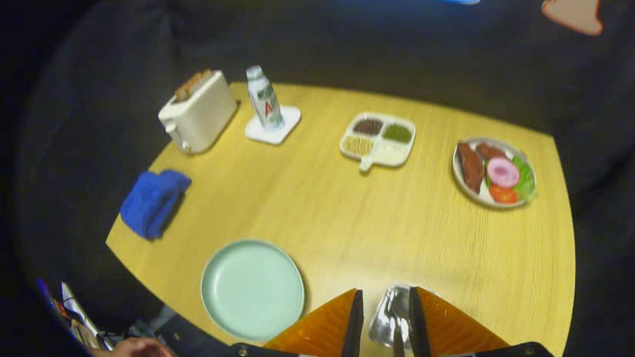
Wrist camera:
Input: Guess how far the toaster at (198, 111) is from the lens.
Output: Around 649 mm
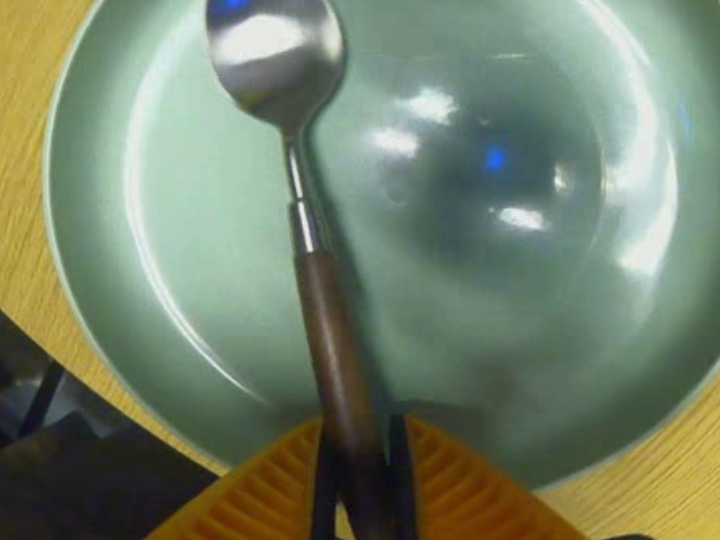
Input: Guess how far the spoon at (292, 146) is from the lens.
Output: Around 140 mm
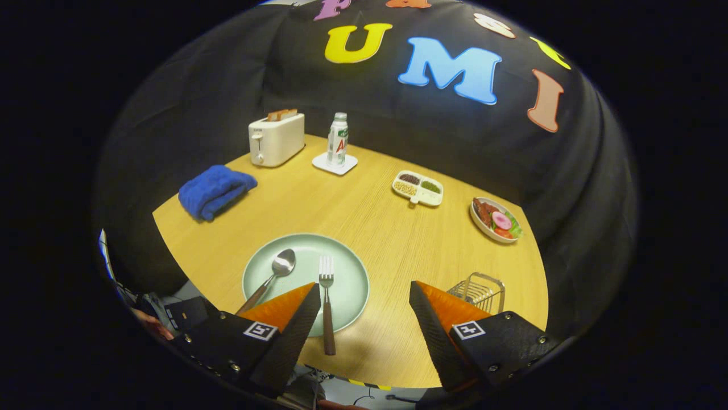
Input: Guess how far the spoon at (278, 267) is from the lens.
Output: Around 264 mm
